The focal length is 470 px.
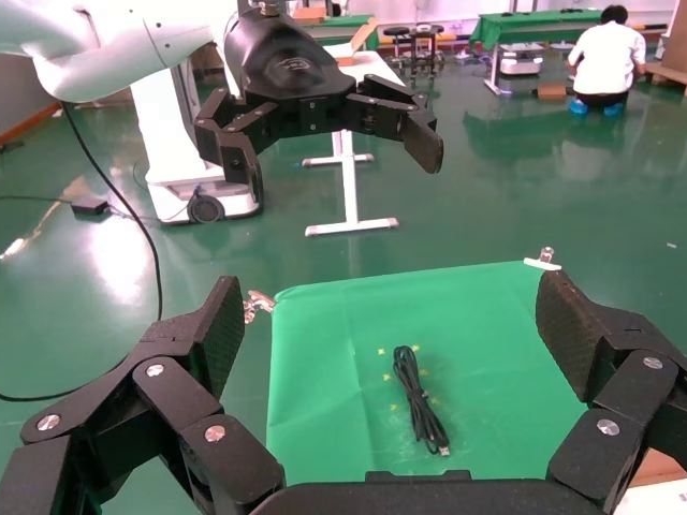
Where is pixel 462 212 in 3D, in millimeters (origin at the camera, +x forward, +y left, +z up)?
(1933, -494, 185)

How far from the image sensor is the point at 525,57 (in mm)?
3771

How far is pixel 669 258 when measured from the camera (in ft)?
5.04

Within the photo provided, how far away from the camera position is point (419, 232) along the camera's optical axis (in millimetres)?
1817

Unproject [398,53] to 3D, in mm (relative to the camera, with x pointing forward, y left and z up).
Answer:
(3932, -468, 1720)

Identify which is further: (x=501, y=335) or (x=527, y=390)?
(x=501, y=335)

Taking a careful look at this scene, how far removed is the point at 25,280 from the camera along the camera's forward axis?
1.70 metres

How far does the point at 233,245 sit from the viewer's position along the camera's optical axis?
6.002ft

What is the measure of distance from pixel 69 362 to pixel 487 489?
4.943ft

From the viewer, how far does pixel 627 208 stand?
1.86 metres

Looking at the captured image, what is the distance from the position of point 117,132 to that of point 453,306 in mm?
3074

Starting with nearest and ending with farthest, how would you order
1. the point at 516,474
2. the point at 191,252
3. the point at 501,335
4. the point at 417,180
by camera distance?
the point at 516,474
the point at 501,335
the point at 191,252
the point at 417,180

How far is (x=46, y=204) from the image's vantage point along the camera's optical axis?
225.5 cm

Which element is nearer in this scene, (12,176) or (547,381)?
(547,381)

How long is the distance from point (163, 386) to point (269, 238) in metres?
1.78

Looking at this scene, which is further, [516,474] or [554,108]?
[554,108]

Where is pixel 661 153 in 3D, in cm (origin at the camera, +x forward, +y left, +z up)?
(233.3, -163.4, 53.2)

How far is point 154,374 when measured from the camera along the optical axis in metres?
0.10

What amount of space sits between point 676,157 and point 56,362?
9.117ft

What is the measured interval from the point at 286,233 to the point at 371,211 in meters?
0.38

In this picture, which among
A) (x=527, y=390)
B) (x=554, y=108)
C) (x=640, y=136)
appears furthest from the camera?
(x=554, y=108)

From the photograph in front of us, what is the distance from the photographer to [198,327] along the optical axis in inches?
4.66

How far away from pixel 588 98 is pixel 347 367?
9.736 feet
